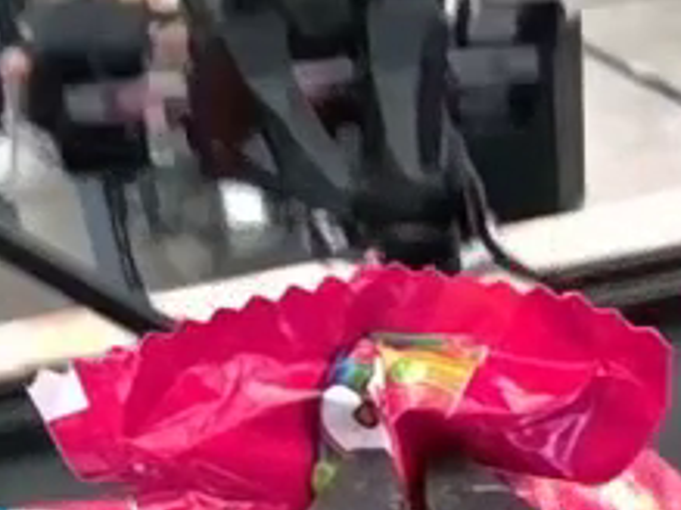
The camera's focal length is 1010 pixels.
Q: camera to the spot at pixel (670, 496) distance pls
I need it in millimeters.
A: 517 mm
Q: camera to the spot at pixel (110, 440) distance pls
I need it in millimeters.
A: 120 mm
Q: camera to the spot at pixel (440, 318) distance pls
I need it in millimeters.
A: 126 mm
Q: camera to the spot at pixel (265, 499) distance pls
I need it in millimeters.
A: 114 mm
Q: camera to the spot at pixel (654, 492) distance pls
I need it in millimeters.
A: 519 mm
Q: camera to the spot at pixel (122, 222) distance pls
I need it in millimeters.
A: 1942 mm
